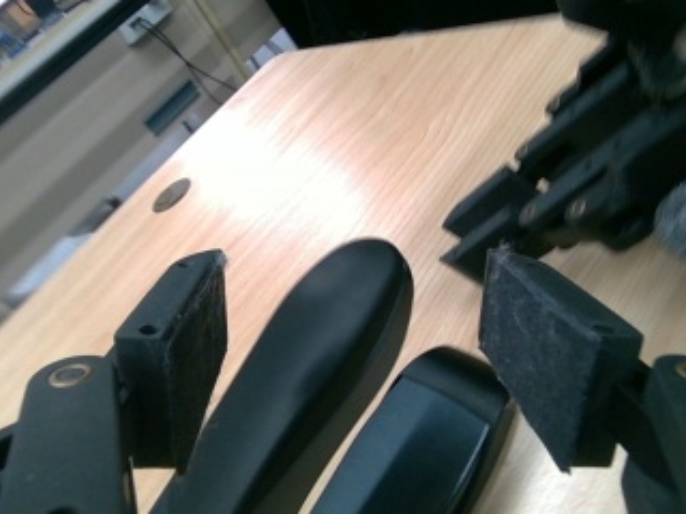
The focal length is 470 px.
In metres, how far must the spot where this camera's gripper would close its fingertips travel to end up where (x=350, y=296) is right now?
0.011

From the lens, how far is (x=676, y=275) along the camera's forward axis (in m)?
0.198

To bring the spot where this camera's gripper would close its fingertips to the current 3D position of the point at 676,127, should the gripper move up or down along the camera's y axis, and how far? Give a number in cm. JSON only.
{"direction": "up", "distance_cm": 4.4}

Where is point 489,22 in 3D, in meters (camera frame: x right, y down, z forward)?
(0.397, -0.640, 1.293)

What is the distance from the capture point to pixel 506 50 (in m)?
0.361

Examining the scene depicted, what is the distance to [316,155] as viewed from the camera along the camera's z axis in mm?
392

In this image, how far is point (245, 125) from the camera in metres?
0.505

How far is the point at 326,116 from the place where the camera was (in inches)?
16.80

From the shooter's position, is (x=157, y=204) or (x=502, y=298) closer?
(x=502, y=298)

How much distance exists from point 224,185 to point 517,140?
0.861ft

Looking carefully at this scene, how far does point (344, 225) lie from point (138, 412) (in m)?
0.251

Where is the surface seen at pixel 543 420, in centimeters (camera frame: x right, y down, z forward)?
(3.4, 2.8, 8.2)

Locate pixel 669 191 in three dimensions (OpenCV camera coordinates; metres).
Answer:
(0.098, -0.020, 0.147)

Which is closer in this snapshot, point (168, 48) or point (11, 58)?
point (11, 58)

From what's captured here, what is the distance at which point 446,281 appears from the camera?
0.248 m

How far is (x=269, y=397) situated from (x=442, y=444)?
9.6cm

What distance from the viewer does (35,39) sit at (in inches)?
47.99

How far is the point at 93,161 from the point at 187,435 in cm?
153.4

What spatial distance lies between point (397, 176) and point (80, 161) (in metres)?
1.346

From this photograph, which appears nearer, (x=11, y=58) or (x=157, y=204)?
(x=157, y=204)

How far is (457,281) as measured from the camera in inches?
9.65

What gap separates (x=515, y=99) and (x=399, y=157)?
0.083 metres

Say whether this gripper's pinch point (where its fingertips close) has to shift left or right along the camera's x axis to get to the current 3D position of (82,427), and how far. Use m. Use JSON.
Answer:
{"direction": "left", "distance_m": 0.032}

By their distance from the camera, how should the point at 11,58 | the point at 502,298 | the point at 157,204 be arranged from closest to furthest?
the point at 502,298 → the point at 157,204 → the point at 11,58

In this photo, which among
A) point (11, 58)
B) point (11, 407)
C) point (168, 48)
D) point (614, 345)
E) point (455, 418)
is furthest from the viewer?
point (168, 48)

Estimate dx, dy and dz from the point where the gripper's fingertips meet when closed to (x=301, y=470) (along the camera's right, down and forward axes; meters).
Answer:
(-0.012, 0.048, 0.006)

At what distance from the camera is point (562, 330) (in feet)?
0.248
